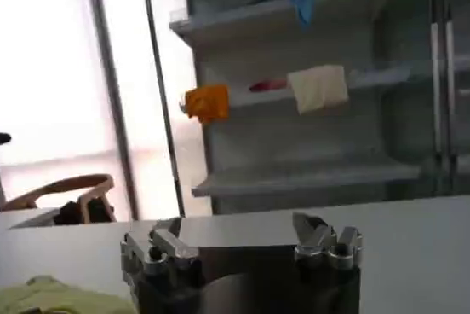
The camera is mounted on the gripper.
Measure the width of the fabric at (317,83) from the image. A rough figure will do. 19 cm
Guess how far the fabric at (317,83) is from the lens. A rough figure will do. 106 cm
